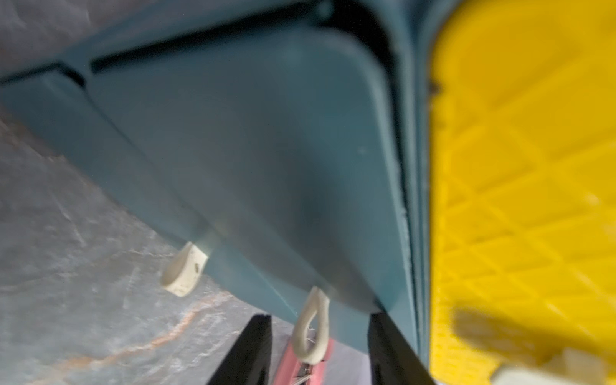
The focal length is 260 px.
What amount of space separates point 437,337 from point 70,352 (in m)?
0.169

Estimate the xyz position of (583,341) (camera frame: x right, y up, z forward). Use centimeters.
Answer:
(5.9, -3.0, 5.5)

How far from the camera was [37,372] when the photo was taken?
0.124m

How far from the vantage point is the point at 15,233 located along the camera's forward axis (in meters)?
0.111

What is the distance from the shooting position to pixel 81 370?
5.45 inches

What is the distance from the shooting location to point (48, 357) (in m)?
0.127

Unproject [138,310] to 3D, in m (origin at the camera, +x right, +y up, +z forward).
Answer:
(-0.100, -0.065, 0.159)

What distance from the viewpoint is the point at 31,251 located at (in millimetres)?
116

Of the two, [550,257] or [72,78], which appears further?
[72,78]

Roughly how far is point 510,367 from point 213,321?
20.1cm

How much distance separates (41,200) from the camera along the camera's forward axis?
0.382ft

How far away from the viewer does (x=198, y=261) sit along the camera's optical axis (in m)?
0.139

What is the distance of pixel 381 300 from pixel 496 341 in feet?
0.105

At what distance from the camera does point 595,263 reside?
3.8 cm

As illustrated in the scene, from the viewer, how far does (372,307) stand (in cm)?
9.3

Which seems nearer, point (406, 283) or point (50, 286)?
point (406, 283)

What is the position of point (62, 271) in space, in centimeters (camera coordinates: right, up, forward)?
(-11.5, -3.5, 12.6)

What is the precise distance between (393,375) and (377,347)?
0.041 feet

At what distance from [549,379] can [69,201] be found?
181 mm

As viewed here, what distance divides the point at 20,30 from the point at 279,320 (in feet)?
0.936

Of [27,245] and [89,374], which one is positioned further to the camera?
[89,374]

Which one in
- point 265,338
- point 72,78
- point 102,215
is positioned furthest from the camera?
point 102,215

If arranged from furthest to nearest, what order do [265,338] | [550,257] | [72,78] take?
[265,338] > [72,78] > [550,257]
